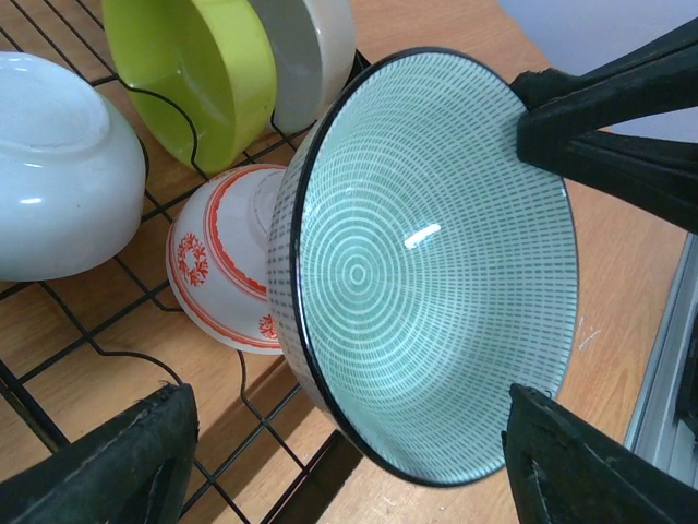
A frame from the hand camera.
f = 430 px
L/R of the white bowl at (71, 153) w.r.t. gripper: left
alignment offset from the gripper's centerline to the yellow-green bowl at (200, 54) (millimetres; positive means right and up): (-94, 71)
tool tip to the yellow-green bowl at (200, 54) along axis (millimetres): 218
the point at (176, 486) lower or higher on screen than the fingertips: lower
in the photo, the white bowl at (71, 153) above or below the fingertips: above
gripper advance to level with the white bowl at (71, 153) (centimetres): 10.2
